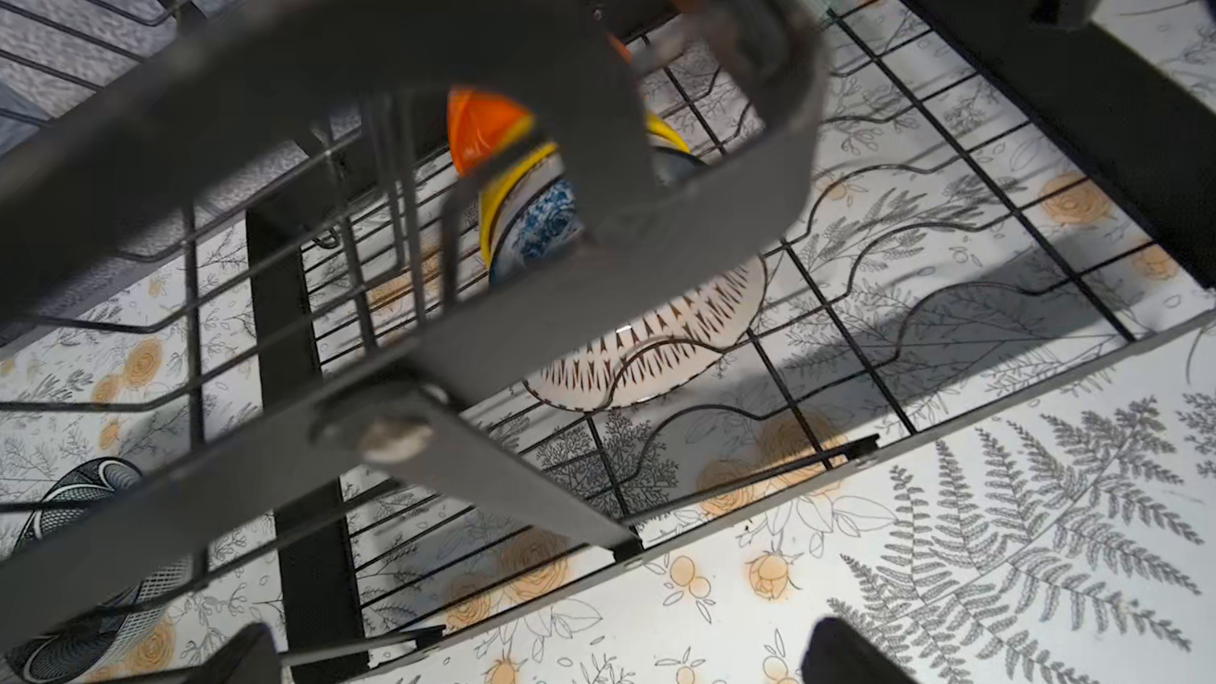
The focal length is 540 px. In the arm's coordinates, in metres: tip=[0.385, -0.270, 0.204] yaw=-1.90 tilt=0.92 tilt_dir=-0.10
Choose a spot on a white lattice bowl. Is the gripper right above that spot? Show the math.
White lattice bowl: at (658, 350)
Where the gripper would land: (653, 611)
Error right in the picture ≈ 0.016 m
Error up in the picture ≈ 0.114 m
Picture right, in the arm's axes = (cos(yaw), sin(yaw)) = (cos(-1.90), sin(-1.90)) = (-0.323, -0.946)
Picture up, in the arm's axes = (-sin(yaw), cos(yaw)) = (0.946, -0.323)
Move = error right * picture right + error up * picture up = 0.016 * (-0.323, -0.946) + 0.114 * (0.946, -0.323) = (0.103, -0.052) m
Target = tip + move = (0.385, -0.270) + (0.103, -0.052) = (0.488, -0.322) m
Distance to move = sqrt(0.103^2 + (-0.052)^2) = 0.115 m
Lined up (within 0.02 m)? 0.115 >= 0.02, so no
